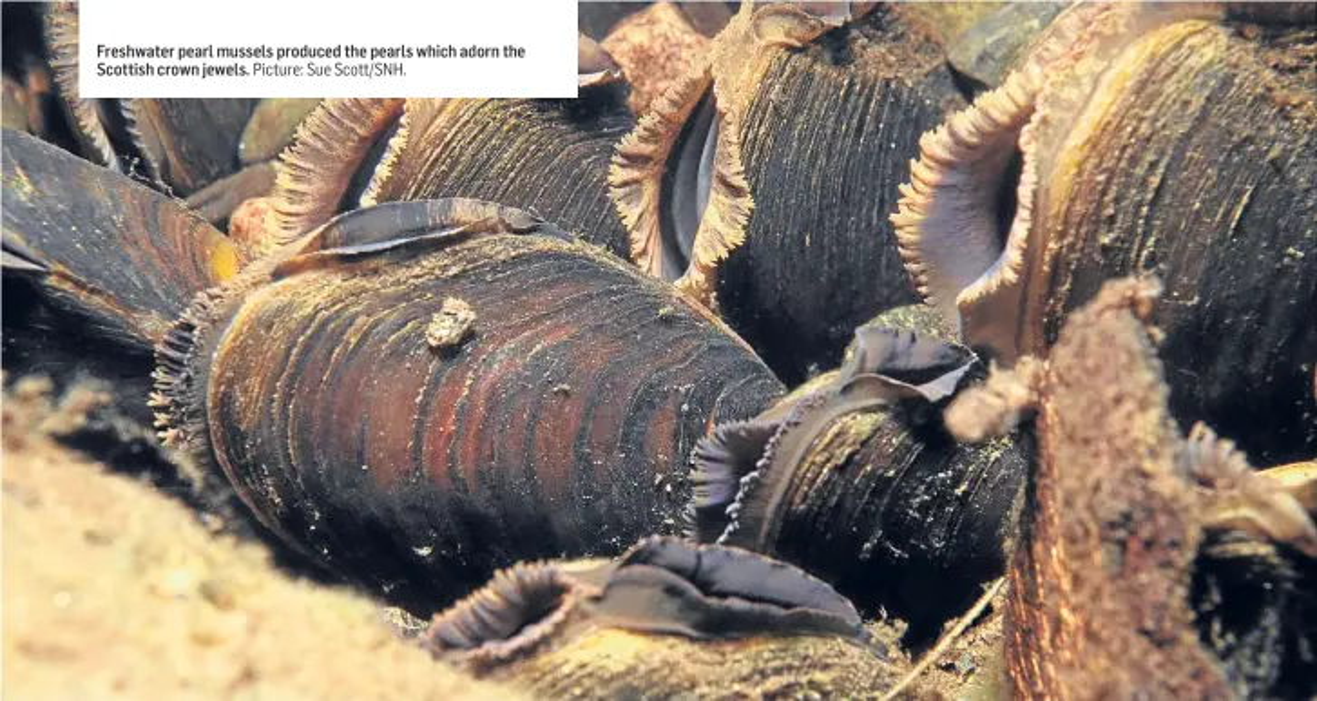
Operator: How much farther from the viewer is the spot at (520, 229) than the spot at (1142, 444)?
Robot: Around 7 centimetres
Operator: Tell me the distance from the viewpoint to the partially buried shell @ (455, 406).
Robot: Around 19 centimetres
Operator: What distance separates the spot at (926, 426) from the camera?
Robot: Around 17 centimetres
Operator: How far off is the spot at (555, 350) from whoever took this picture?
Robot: Around 19 centimetres
